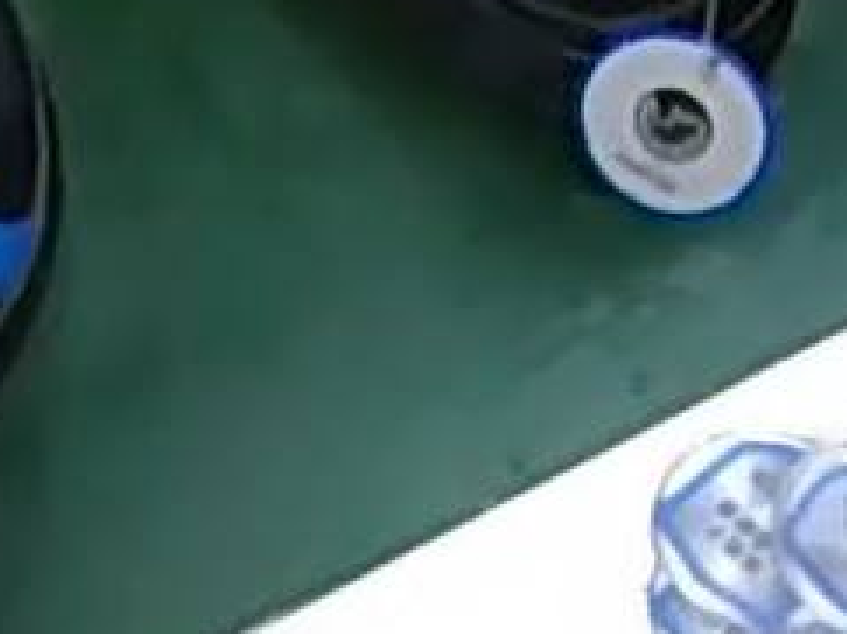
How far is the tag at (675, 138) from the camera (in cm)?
62.7
